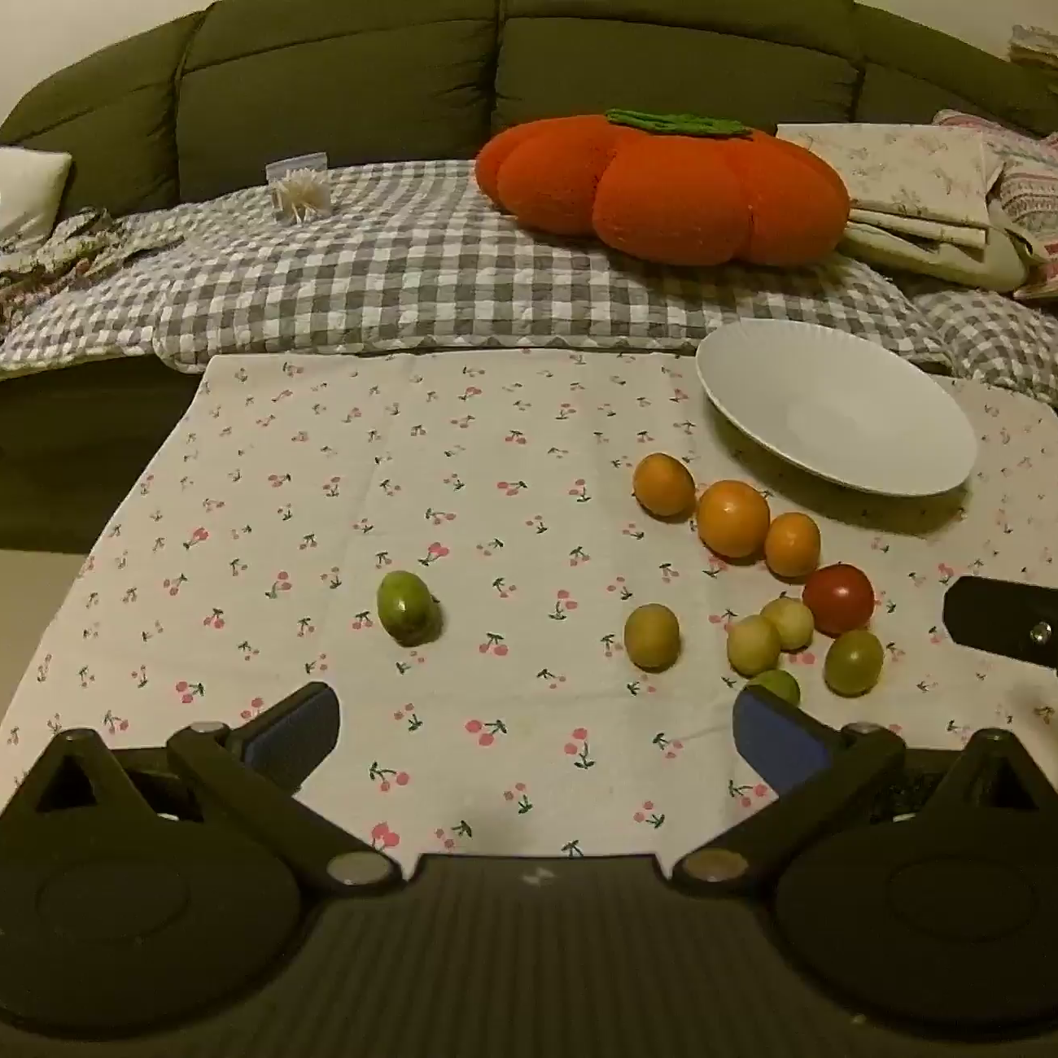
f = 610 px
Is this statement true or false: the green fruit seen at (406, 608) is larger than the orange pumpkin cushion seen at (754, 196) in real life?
false
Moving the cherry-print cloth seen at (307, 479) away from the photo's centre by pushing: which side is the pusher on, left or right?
right
